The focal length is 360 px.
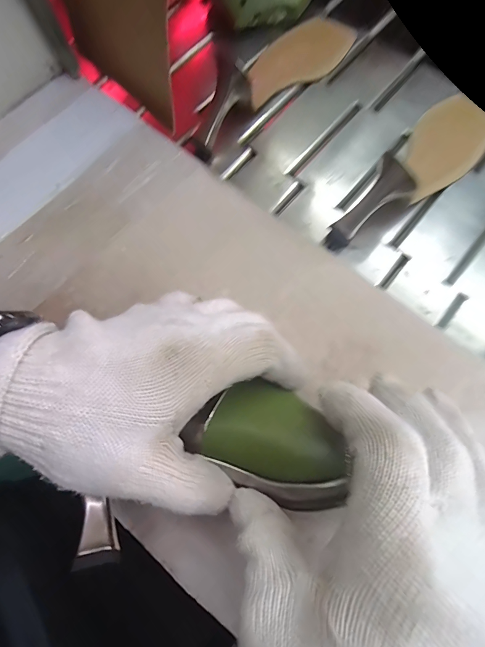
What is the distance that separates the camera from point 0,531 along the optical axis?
331 millimetres

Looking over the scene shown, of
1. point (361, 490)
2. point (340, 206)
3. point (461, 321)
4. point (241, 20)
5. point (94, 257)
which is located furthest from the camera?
point (241, 20)

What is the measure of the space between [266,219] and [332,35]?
292mm

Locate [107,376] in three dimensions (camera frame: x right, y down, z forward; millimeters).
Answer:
(-59, 23, 158)

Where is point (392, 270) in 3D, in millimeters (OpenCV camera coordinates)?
(145, -52, 350)

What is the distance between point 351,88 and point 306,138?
9.0cm

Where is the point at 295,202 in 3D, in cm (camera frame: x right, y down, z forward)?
(5.4, -12.3, 36.9)

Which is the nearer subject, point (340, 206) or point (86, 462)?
point (86, 462)

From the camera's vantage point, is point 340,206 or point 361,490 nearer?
point 361,490

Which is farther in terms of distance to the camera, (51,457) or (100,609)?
(100,609)

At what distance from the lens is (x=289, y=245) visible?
29.7cm

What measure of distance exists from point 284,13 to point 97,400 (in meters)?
0.493

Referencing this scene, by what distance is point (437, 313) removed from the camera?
336 millimetres

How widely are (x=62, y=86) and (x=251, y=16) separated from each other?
9.19 inches

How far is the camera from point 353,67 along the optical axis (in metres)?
0.422

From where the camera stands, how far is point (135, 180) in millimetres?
313

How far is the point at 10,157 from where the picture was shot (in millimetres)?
311

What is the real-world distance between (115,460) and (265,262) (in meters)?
0.190

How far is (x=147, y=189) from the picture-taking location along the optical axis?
314 mm

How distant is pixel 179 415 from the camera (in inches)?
6.65

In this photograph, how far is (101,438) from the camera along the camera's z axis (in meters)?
0.154

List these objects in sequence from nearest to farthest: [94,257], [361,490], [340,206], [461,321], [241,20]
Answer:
[361,490] < [94,257] < [461,321] < [340,206] < [241,20]

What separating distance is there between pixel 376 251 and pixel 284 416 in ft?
0.716
